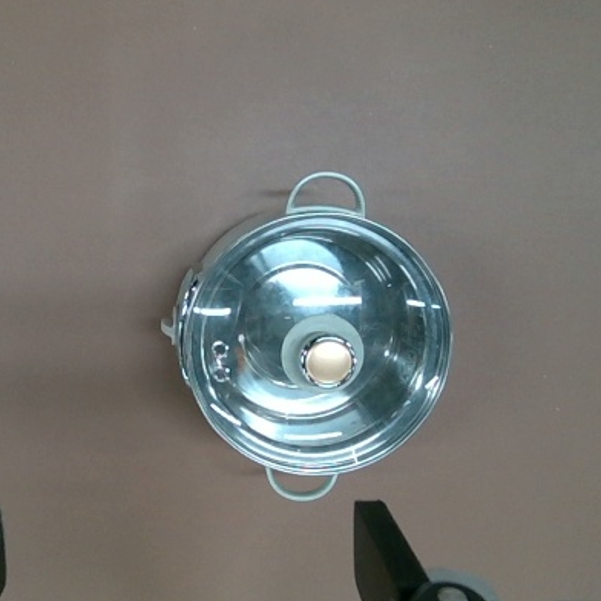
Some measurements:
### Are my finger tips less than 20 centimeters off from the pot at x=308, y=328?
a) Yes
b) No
b

